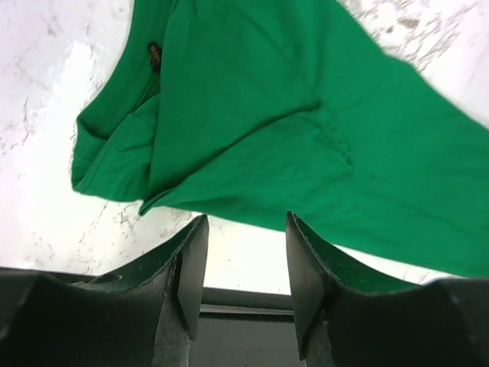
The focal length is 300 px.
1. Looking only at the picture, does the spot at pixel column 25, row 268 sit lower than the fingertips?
Yes.
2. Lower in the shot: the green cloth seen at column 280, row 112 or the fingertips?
The fingertips are lower in the shot.
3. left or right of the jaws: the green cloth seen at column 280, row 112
It's right for the green cloth seen at column 280, row 112.
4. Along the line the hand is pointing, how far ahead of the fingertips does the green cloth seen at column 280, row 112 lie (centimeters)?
Approximately 12.7cm.
